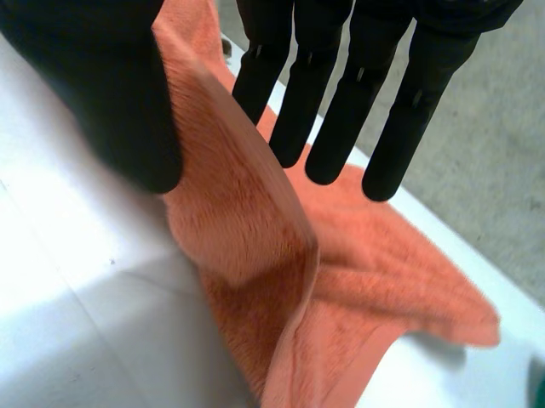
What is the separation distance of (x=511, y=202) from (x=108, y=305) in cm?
55.4

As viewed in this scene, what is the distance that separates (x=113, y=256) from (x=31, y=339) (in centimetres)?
6.2

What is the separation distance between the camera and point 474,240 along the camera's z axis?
1.776 ft

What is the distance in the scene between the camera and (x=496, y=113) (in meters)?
0.482

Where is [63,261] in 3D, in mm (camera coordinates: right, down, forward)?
(-123, 36, 199)

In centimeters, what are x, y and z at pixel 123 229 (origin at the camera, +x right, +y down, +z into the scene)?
(-10.0, 1.9, 22.9)

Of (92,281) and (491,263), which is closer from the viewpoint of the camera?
(92,281)

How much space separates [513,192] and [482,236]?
0.084 m

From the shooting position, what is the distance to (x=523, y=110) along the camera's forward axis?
462 millimetres

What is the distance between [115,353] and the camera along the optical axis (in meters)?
0.181

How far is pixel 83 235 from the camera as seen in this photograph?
21.4 centimetres

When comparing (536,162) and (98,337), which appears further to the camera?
(536,162)

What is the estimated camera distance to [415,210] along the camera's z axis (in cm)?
54.1

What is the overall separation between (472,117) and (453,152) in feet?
0.188

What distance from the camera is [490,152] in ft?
1.633

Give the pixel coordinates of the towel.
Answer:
(247, 230)

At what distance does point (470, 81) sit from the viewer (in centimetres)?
49.1
